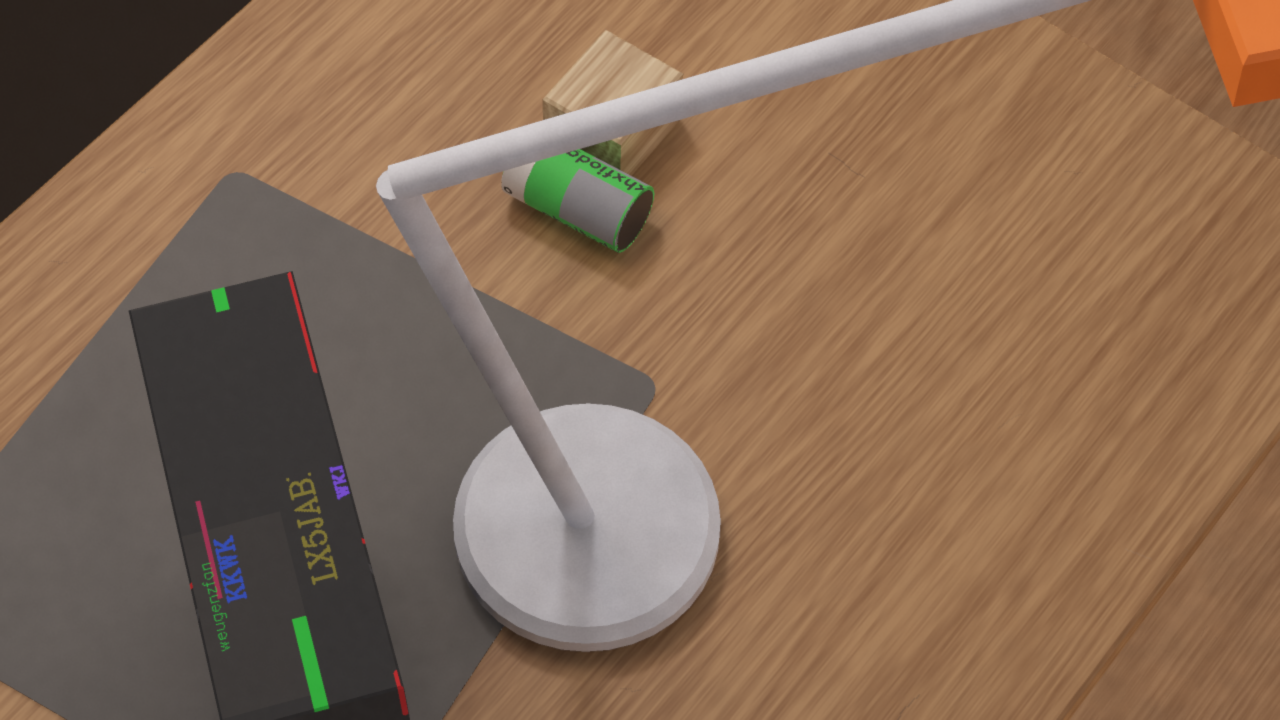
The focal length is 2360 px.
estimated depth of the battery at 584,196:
1.040 metres
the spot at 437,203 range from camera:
1.073 metres
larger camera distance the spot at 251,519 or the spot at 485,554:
the spot at 485,554
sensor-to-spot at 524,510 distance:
0.974 metres
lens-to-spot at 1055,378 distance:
1.031 metres
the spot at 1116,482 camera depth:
1.005 metres
